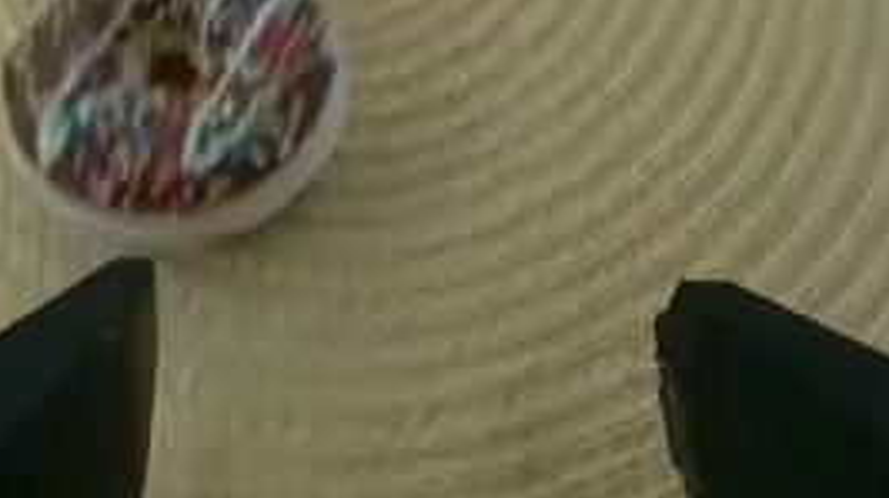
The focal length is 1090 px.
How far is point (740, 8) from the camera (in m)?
0.172
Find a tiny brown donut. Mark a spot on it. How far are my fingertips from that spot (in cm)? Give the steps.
Where the fingertips would meet: pixel (420, 313), depth: about 11.0 cm
Tiny brown donut: pixel (172, 61), depth: about 14.8 cm
Ahead = object depth - fingertip depth = 14.8 - 11.0 = 3.8 cm
Right of the fingertips: about -3.0 cm
Down from the fingertips: about -2.8 cm
Straight-line distance = sqrt(ahead^2 + right^2 + down^2) = sqrt(3.8^2 + (-3.0)^2 + (-2.8)^2) = 5.6 cm
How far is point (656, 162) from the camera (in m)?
0.159
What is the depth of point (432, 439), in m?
0.140
